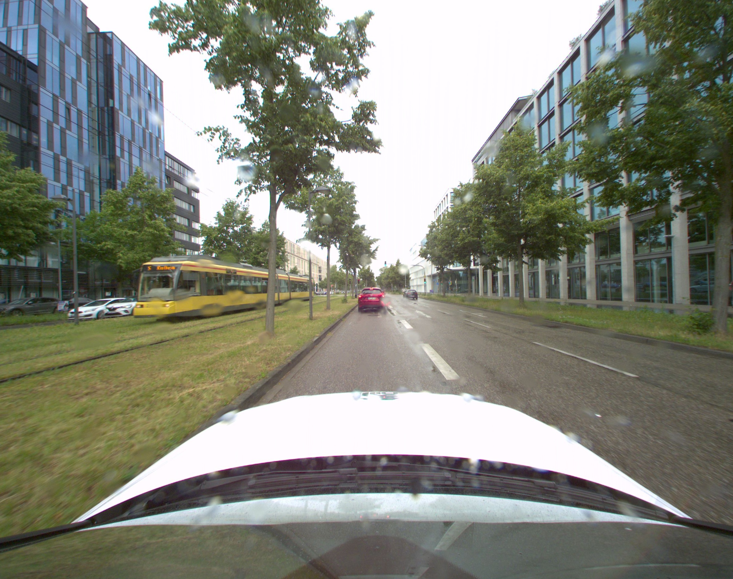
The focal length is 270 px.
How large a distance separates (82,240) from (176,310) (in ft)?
74.9

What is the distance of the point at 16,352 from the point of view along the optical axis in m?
6.90

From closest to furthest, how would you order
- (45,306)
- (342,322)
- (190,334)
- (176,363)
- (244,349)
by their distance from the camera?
(176,363), (244,349), (190,334), (342,322), (45,306)

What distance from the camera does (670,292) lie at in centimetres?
2069

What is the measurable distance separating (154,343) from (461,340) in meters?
8.65

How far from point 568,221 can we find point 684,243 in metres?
25.9

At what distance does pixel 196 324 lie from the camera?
40.3ft

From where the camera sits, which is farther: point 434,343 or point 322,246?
point 322,246

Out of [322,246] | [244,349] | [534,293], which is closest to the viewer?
[244,349]

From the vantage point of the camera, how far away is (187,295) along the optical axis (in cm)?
1354

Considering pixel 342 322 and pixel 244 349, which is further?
pixel 342 322

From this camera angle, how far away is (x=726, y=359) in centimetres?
559

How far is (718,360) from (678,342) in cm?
132

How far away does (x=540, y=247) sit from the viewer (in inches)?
674

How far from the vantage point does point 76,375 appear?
15.9 feet

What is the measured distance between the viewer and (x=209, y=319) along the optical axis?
13952 mm

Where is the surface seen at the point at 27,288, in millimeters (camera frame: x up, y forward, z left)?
(-54, 30812, 38726)

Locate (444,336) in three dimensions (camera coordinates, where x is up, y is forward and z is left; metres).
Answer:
(-1.49, 8.48, -2.24)

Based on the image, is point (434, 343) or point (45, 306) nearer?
point (434, 343)

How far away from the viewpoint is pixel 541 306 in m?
18.4

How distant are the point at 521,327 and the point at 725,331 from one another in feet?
16.3

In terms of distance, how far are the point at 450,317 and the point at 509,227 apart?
874cm

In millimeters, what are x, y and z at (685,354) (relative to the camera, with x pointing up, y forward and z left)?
(-1467, 6099, -6978)
